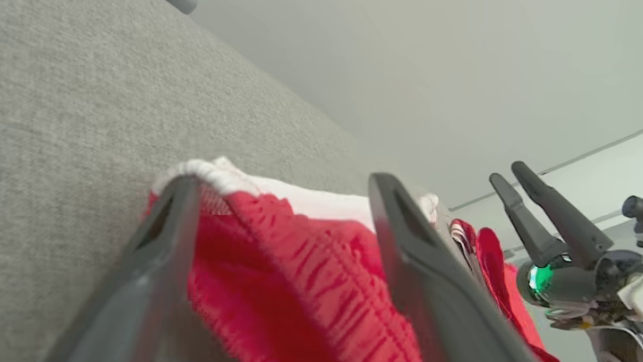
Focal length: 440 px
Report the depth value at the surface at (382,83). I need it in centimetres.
78.2 centimetres
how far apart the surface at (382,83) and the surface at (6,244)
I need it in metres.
0.737 metres
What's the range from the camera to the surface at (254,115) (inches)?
9.3 inches
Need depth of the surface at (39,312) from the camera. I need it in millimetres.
91 millimetres
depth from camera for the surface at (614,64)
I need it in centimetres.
86.2 centimetres
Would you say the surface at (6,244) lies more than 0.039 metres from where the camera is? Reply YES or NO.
YES
